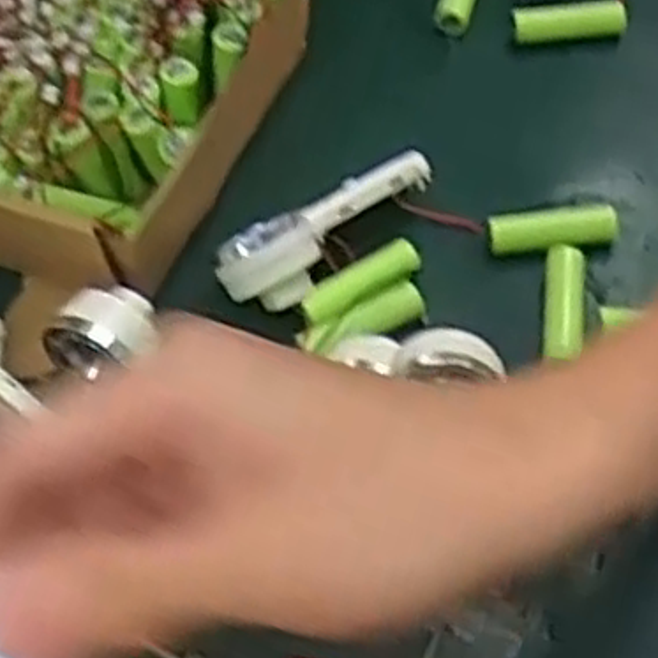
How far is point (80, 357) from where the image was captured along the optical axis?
42.3 cm

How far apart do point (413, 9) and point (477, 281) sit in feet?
0.482

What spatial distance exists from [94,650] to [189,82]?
0.262 metres

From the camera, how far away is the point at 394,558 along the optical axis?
24.8cm

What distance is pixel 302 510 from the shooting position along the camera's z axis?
245mm

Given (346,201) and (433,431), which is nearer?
(433,431)

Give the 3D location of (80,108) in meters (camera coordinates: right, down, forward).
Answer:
(-0.093, -0.083, 0.431)

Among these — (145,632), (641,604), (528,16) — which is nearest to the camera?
(145,632)

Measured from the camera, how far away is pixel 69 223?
406 millimetres

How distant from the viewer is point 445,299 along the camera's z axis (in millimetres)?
441

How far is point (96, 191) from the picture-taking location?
1.496 feet

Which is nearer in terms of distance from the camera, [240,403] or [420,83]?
[240,403]

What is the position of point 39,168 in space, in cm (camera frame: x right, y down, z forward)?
(-10.8, -6.0, 43.3)

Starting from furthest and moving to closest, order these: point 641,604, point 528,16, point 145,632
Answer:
point 528,16
point 641,604
point 145,632

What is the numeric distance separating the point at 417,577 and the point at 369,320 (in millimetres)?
192

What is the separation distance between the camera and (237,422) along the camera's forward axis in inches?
9.83

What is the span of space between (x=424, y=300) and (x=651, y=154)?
0.130 m

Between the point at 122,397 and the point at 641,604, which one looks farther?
the point at 641,604

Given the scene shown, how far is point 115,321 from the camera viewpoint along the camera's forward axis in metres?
0.409

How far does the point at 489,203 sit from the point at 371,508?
281 millimetres

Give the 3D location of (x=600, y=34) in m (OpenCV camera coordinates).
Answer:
(0.122, -0.132, 0.505)

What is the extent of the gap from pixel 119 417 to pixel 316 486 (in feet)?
0.154

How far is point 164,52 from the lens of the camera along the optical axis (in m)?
0.449
